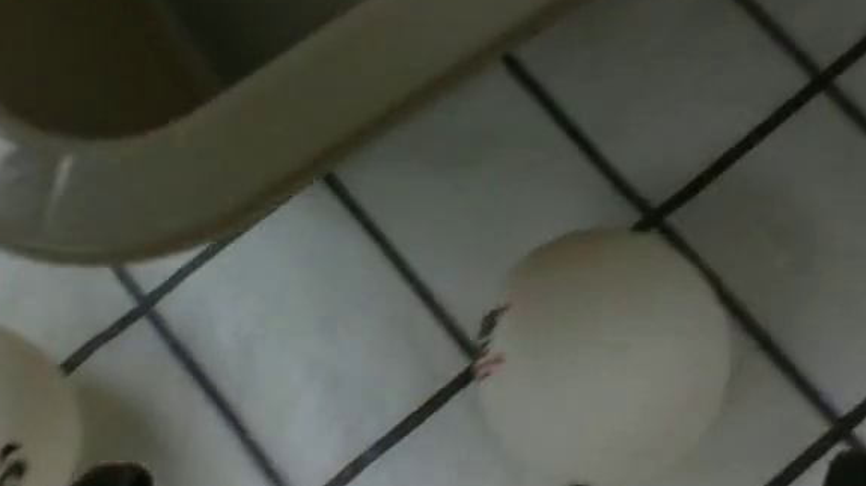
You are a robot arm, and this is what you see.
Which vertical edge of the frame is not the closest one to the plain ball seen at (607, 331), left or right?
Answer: Left
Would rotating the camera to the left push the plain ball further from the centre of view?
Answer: Yes
